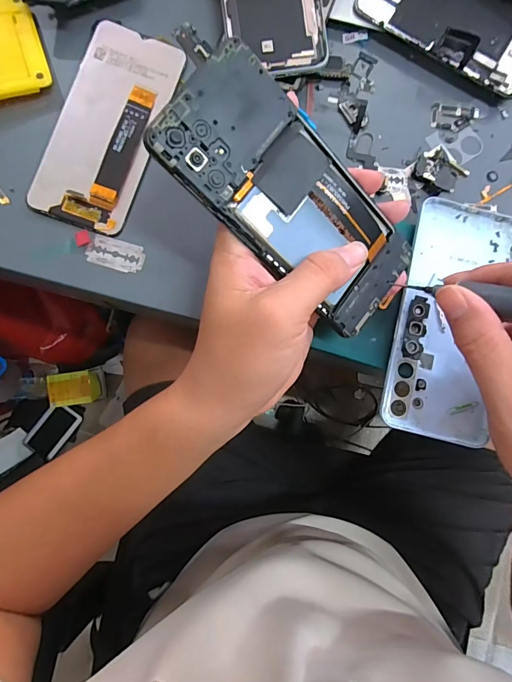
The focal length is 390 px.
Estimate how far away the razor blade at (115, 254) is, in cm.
28.5
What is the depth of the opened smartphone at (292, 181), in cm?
21.2
